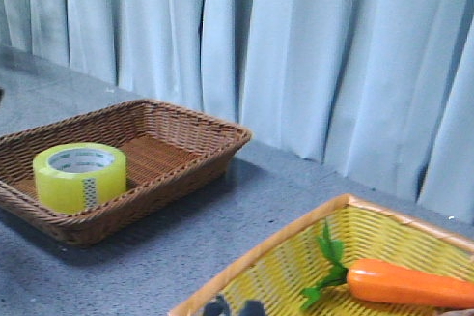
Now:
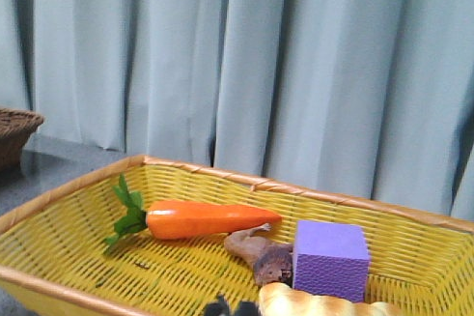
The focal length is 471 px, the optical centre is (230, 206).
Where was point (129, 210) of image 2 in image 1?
[332, 267]
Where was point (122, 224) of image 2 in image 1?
[322, 281]
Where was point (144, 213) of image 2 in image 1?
[345, 270]
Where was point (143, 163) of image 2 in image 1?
[347, 205]
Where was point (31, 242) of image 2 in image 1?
[240, 298]
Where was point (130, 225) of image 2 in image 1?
[330, 281]
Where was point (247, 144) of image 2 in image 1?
[466, 179]
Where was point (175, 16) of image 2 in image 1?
[403, 34]
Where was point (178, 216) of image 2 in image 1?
[383, 282]
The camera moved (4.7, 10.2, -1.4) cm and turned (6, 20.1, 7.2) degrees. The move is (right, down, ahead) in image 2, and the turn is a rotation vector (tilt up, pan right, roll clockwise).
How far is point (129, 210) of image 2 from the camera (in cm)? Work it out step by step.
Same point in image 1: (332, 267)
Lens distortion: small
Without the rotation = (332, 267) rotated by (-6, -20.1, -7.2) degrees = (175, 314)
Parallax in y = 314 − 210 = 104 px
Pixels from centre = 314 − 206 = 108 px
Depth = (focal length × move down − pixels from centre × move ahead) / parallax = (471 × 10.2 − 108 × (-1.4)) / 104 = (4804.2 − (-151.2)) / 104 = 4955.4 / 104 = 47.6 cm
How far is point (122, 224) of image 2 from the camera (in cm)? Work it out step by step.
Same point in image 1: (322, 281)
Lens distortion: small
Without the rotation = (322, 281) rotated by (-6, -20.1, -7.2) degrees = (167, 330)
Parallax in y = 330 − 224 = 106 px
Pixels from centre = 330 − 206 = 124 px
Depth = (focal length × move down − pixels from centre × move ahead) / parallax = (471 × 10.2 − 124 × (-1.4)) / 106 = (4804.2 − (-173.6)) / 106 = 4977.8 / 106 = 47.0 cm
